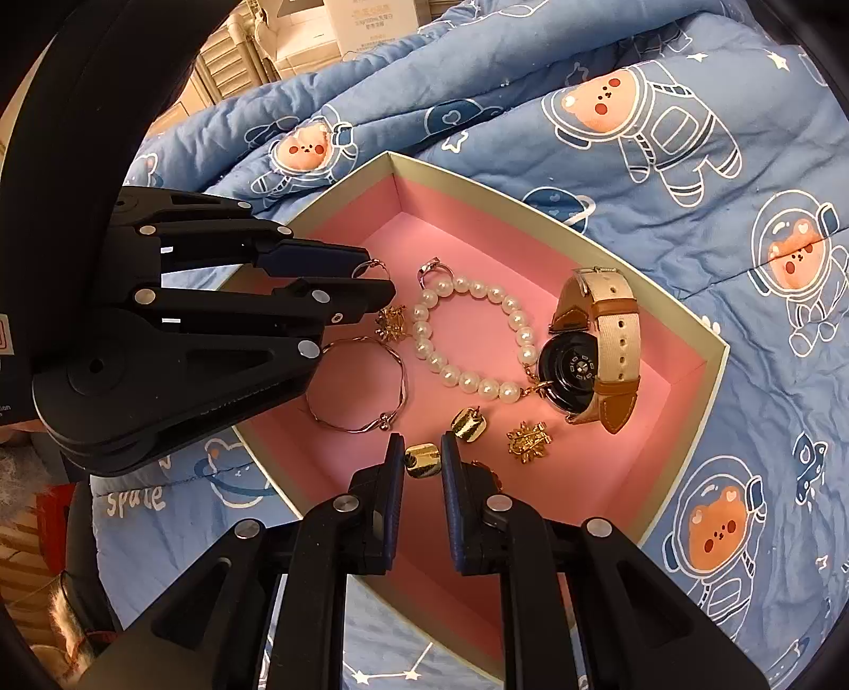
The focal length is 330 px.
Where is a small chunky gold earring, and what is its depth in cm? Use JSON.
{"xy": [423, 460], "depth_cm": 11.6}
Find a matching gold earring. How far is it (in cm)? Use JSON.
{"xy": [468, 422], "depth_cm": 14.0}
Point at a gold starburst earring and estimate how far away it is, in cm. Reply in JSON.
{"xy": [529, 440], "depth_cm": 13.2}
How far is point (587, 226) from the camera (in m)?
0.17
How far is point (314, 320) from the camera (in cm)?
10.2
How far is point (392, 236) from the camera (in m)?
0.19
